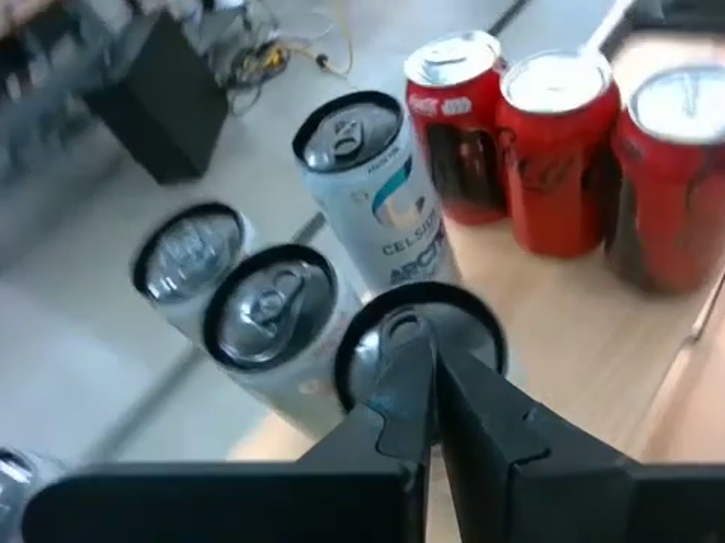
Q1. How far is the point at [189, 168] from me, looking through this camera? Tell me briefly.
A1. 2.28 meters or so.

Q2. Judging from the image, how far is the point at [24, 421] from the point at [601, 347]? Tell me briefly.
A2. Roughly 2.11 meters.

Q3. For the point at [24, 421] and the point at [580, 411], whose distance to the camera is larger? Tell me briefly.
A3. My answer is the point at [24, 421].

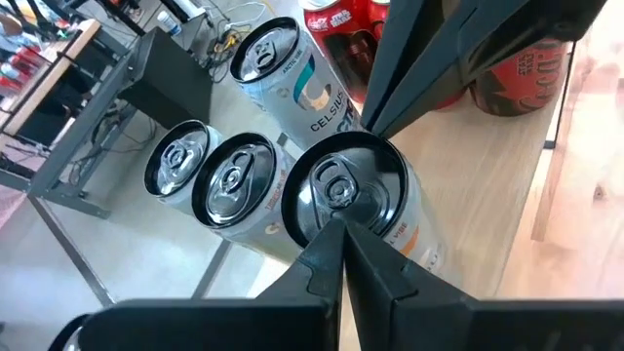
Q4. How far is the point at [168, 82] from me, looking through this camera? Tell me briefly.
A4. 2.08 meters or so.

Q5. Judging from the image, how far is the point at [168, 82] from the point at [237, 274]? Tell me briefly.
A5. Roughly 1.35 meters.

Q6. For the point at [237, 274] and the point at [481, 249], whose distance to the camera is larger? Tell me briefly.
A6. My answer is the point at [237, 274].

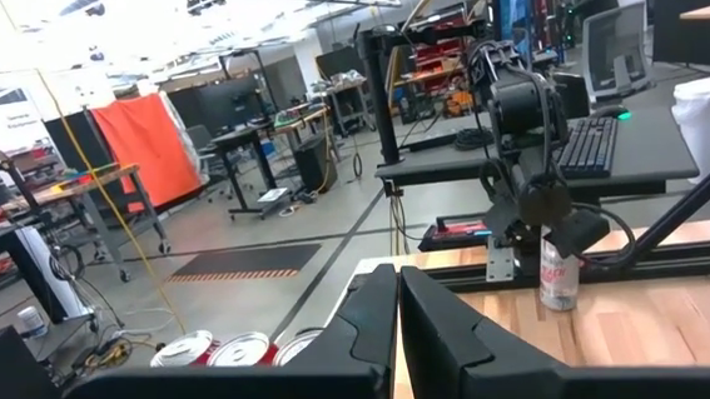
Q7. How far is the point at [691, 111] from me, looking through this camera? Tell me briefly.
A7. 2.38 meters or so.

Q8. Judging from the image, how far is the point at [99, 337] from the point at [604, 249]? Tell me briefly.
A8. Roughly 3.18 meters.

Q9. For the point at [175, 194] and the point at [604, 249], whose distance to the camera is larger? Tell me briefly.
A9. My answer is the point at [175, 194].

